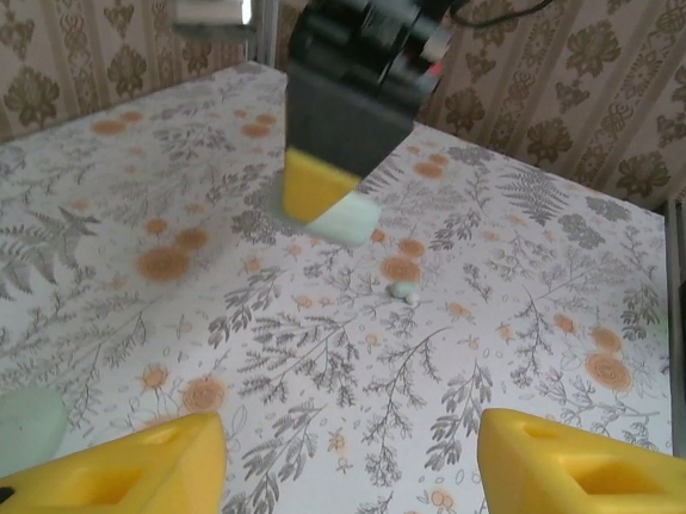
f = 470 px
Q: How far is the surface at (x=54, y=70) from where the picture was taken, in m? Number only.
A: 0.569
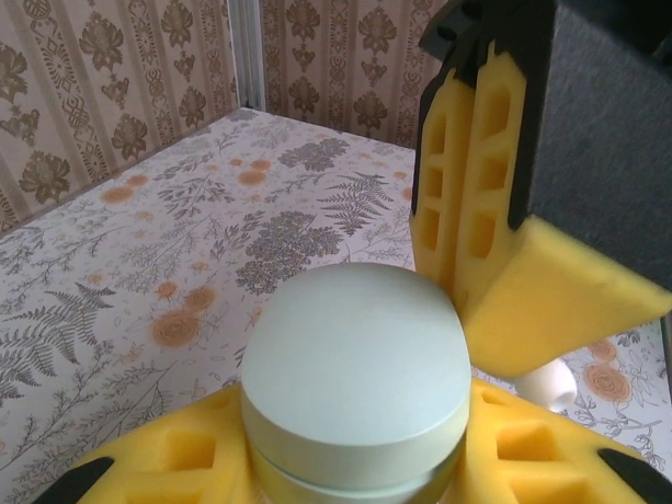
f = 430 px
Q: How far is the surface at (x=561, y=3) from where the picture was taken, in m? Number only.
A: 0.065
